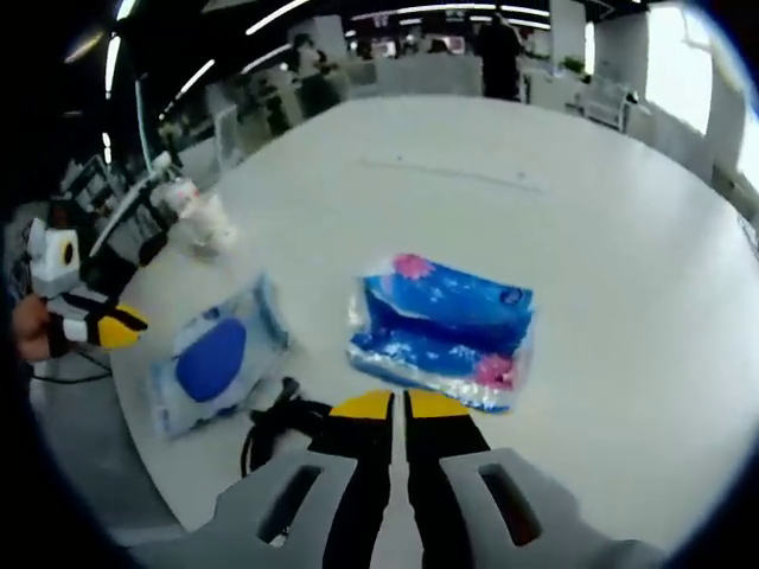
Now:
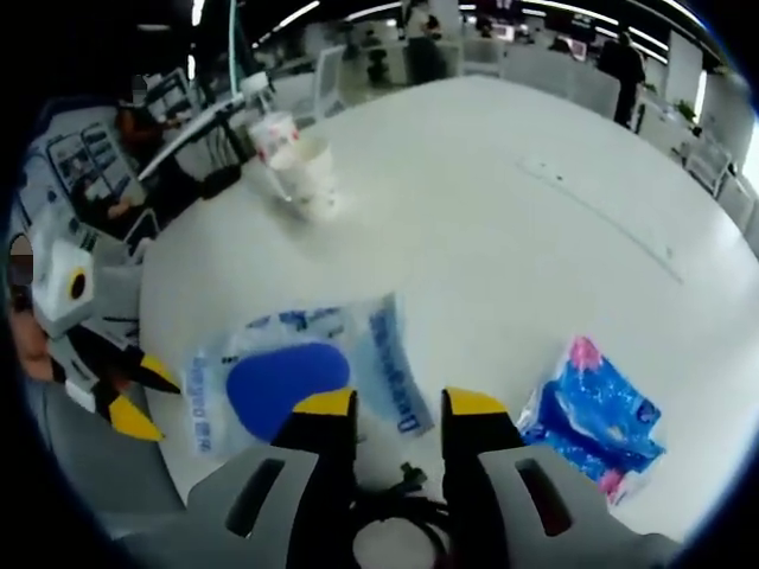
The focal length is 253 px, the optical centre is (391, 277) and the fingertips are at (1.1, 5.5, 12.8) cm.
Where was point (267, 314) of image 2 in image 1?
[194, 316]
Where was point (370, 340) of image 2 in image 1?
[254, 304]
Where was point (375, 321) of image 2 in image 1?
[256, 291]
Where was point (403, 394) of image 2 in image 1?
[274, 329]
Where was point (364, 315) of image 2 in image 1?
[249, 290]
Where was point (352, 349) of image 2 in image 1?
[245, 314]
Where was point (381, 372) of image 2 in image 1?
[261, 320]
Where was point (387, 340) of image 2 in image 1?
[262, 299]
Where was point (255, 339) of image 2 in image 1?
[190, 336]
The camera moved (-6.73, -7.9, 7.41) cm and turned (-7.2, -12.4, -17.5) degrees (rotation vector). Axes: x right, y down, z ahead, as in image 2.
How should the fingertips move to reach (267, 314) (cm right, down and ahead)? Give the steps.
Same point in image 1: (194, 316)
Lens distortion: too large to triangulate
Estimated depth ≈ 20.9 cm
Right of the camera ≈ -11.3 cm
Down from the camera ≈ 3.4 cm
Offset = (right, down, depth) - fingertips = (-11.3, 3.4, 20.9) - (1.1, 5.5, 12.8) = (-12.4, -2.1, 8.1) cm
If I closed now, would that point be between the fingertips? no
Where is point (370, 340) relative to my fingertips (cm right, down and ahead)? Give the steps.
Same point in image 1: (254, 304)
Lens distortion: noticeable, but triangulation still works here
With the camera's turn undone = (254, 304) rotated by (7.2, 12.4, 17.5) degrees = (320, 240)
Parallax in y = 240 - 340 = -100 px
Pixels from centre = 240 - 277 = -37 px
Depth = (focal length · move down - pixels from centre · move ahead) / parallax = (253 · (-7.9) - (-37) · 7.41) / (-100) = (-1998.7 - (-274.17)) / (-100) = -1724.53 / (-100) = 17.2 cm
Right of the camera = (x - centre x) · depth / focal length = (370 - 391) · 17.2 / 253 = -1.4 cm
Down from the camera = (y - centre y) · depth / focal length = (340 - 277) · 17.2 / 253 = 4.3 cm
Offset = (right, down, depth) - fingertips = (-1.4, 4.3, 17.2) - (1.1, 5.5, 12.8) = (-2.5, -1.2, 4.4) cm
If I closed now, would that point be between the fingertips? no
